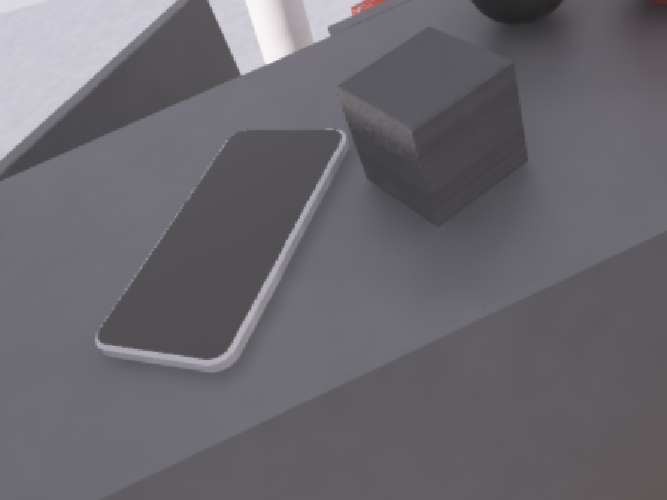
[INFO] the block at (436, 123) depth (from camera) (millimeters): 319
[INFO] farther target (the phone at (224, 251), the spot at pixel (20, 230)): spot at pixel (20, 230)
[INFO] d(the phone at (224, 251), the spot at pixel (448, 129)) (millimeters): 126
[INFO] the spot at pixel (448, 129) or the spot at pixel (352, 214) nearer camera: spot at pixel (448, 129)
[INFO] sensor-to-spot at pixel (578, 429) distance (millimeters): 388
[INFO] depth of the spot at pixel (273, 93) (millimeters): 481
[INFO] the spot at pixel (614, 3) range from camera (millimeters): 440
